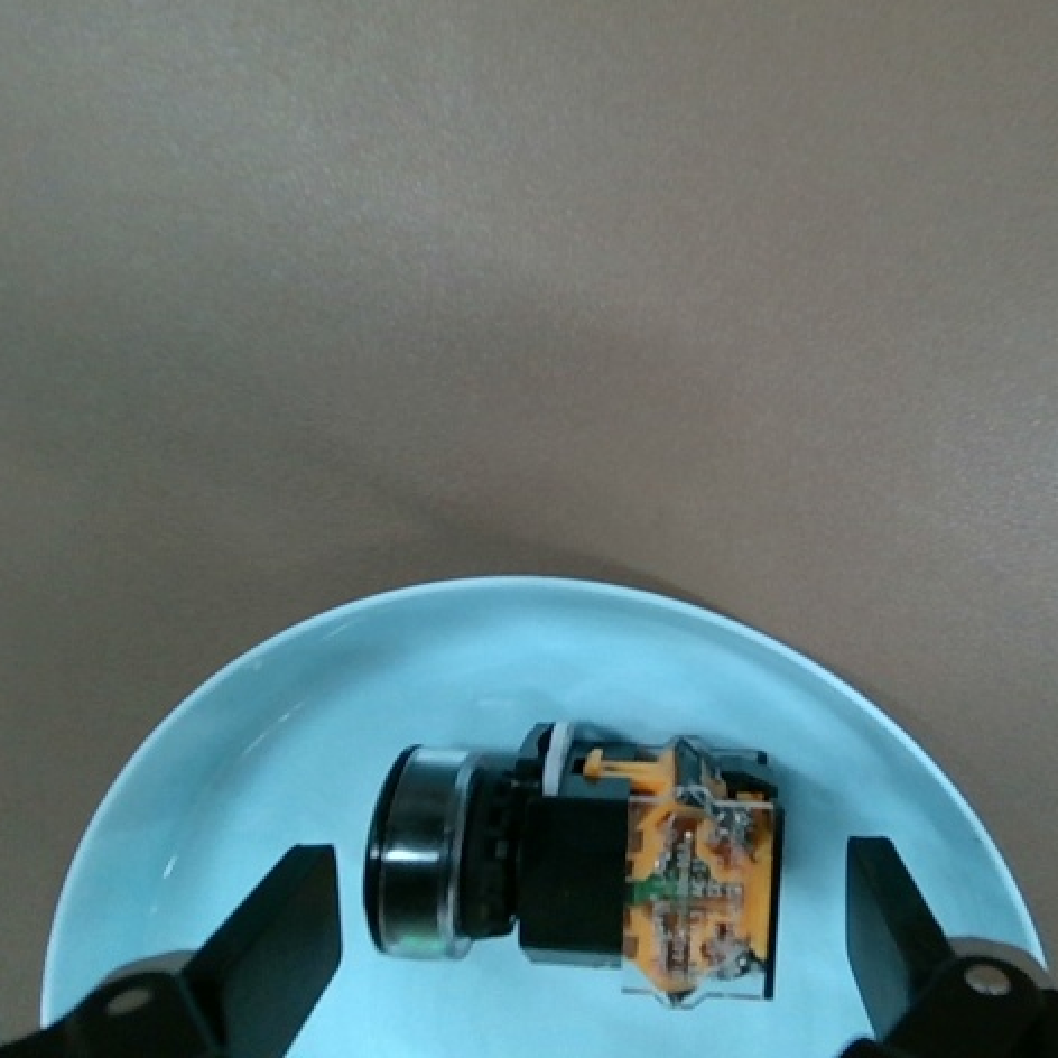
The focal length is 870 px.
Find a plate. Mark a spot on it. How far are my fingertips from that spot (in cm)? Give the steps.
Where the fingertips would meet: at (598, 858), depth ≈ 16.4 cm
Plate: at (274, 756), depth ≈ 17.0 cm
Forward = object depth − fingertip depth = 17.0 − 16.4 = 0.6 cm
Right of the fingertips ≈ -6.4 cm
Down from the fingertips ≈ -1.8 cm
Total distance = √(forward² + right² + down²) = √(0.6² + (-6.4)² + (-1.8)²) = 6.7 cm
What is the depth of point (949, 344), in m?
0.156
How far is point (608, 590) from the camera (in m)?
0.148
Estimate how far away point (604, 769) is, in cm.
15.2
